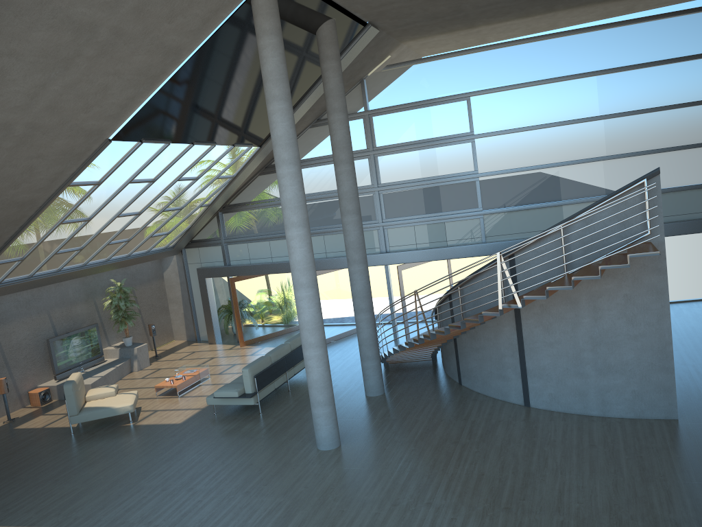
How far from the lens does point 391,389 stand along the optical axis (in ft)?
38.7

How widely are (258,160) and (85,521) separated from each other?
9265 mm

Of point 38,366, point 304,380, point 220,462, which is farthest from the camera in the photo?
point 38,366

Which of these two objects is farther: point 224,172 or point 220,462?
point 224,172

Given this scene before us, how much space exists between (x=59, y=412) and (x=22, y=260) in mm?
3541

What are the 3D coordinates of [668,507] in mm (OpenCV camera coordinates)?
(3492, 2678, 6681)

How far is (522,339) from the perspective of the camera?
32.3ft

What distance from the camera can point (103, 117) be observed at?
9.22m

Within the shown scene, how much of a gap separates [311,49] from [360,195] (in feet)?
15.0

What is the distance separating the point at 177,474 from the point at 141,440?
1.97 m

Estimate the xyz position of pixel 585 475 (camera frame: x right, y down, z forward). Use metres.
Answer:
(2.94, 2.65, 7.60)

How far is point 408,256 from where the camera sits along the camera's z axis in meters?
14.8

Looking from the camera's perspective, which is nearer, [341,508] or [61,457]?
[341,508]

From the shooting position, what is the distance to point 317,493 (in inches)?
318

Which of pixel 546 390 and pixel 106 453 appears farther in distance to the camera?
pixel 106 453

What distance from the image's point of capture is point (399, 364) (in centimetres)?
1336

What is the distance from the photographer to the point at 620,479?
7.40 m

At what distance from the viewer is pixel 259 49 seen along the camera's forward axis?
28.8 ft

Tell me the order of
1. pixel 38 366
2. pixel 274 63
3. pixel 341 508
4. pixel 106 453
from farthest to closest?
pixel 38 366, pixel 106 453, pixel 274 63, pixel 341 508

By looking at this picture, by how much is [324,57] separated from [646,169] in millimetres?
7686

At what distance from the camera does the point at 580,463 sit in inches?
312

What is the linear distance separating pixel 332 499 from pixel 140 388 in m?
8.01

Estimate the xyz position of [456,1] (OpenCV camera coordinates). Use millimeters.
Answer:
(1966, -4898, 11356)
